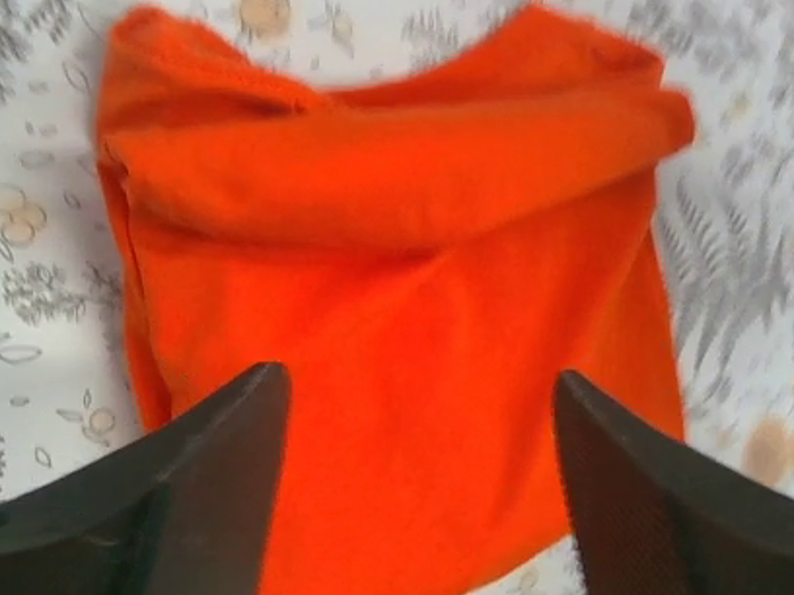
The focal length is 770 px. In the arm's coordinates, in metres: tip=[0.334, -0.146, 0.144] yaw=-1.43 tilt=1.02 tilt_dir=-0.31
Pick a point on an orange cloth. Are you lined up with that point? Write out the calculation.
Orange cloth: pixel (429, 240)
Spot straight below the gripper: (234, 350)
Error right in the picture ~ 0.059 m
Error up in the picture ~ 0.035 m
Picture right, in the arm's axes = (cos(yaw), sin(yaw)) = (cos(-1.43), sin(-1.43)) = (0.140, -0.990)
Picture up, in the arm's axes = (-sin(yaw), cos(yaw)) = (0.990, 0.140)
Move = error right * picture right + error up * picture up = 0.059 * (0.140, -0.990) + 0.035 * (0.990, 0.140) = (0.043, -0.054) m
Goal = tip + move = (0.334, -0.146) + (0.043, -0.054) = (0.377, -0.200) m
Length of the move = sqrt(0.043**2 + (-0.054)**2) = 0.069 m
Lined up (within 0.02 m)? 0.069 >= 0.02, so no
